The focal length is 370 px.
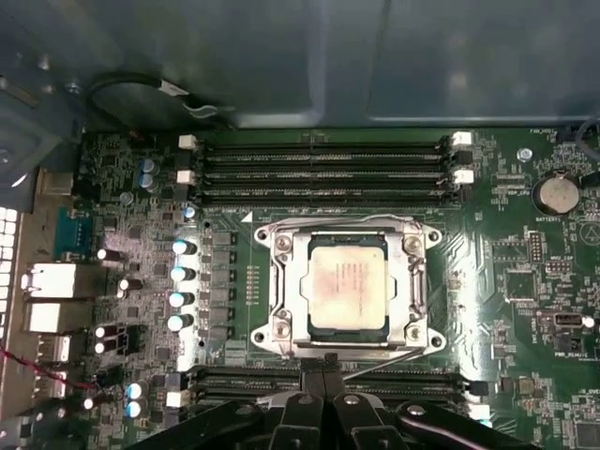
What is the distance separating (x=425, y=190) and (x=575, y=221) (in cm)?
8.2

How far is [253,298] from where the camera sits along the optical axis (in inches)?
8.01

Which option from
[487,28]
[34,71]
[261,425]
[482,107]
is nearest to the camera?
[261,425]

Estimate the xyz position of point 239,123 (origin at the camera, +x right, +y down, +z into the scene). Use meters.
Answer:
(-0.034, -0.061, 0.216)

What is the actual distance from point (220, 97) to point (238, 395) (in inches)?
6.06

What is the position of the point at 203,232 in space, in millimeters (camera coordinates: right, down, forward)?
(-53, 2, 211)

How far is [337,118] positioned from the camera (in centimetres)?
20.6

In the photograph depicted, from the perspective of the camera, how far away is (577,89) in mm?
171

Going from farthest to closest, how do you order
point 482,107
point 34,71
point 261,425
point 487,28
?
point 482,107 > point 34,71 > point 487,28 > point 261,425

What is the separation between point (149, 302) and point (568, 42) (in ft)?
0.744

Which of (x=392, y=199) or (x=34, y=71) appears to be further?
(x=392, y=199)

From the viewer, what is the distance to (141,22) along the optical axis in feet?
0.439

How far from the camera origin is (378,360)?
19.3 cm

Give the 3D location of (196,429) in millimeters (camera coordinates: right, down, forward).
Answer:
(-26, 52, 96)

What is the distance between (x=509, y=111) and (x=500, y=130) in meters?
0.016

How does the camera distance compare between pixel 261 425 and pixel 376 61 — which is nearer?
pixel 261 425

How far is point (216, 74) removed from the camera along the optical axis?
0.168m

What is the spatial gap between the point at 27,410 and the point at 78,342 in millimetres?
37

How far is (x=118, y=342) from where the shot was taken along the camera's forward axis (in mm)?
195

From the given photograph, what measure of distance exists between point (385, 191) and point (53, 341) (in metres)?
0.194

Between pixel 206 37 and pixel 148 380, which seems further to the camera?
pixel 148 380

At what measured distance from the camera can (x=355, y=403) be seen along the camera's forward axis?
4.35 inches

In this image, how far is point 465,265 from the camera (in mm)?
199
